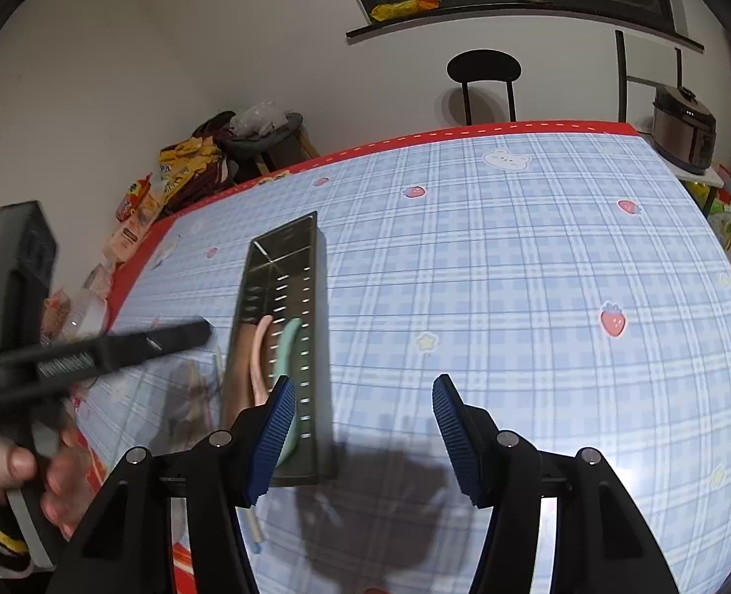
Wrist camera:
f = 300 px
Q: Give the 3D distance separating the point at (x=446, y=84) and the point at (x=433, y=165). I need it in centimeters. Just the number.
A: 85.0
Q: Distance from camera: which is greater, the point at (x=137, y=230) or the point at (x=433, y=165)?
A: point at (x=137, y=230)
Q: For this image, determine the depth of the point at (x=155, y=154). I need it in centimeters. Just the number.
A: 89.1
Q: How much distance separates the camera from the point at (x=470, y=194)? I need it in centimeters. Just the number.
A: 32.5
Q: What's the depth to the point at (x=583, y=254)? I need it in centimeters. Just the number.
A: 22.6
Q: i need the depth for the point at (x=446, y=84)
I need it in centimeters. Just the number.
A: 91.8
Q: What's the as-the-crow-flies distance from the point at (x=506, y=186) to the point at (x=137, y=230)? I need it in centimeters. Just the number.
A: 100.2
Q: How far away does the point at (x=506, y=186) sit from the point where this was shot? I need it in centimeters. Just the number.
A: 31.2
